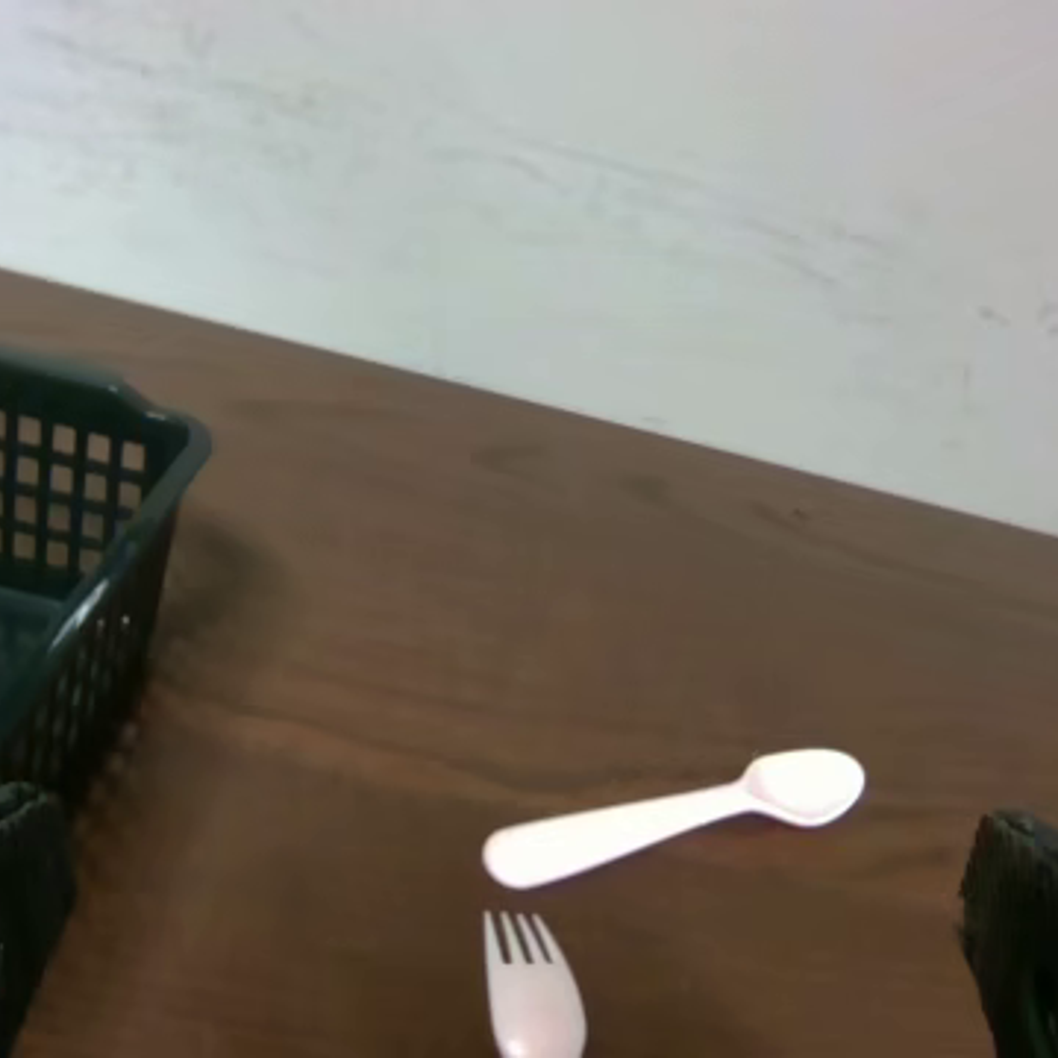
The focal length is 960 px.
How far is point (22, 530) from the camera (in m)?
0.34
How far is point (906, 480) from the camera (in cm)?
62.6
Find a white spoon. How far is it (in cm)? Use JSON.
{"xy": [800, 783], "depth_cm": 35.8}
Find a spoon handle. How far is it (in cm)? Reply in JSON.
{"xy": [548, 850], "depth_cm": 31.0}
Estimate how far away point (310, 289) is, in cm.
57.8
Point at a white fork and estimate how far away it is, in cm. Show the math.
Position in the image: (548, 1003)
Edges: (488, 988), (573, 980)
Span in pixels = √((573 - 488)² + (988 - 980)²) = 85 px
Physical span ≈ 2.4 cm
Depth = focal length × physical span / span in pixels = 960 × 2.4 / 85 = 27.1 cm
